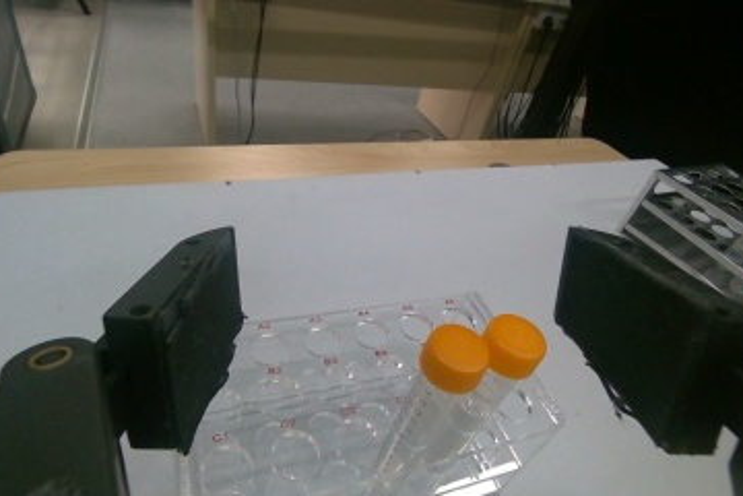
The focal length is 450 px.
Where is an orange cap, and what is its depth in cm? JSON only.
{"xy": [455, 356], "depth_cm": 14.3}
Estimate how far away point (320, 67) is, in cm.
152.2
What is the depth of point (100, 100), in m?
1.911
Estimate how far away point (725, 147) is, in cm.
106.6
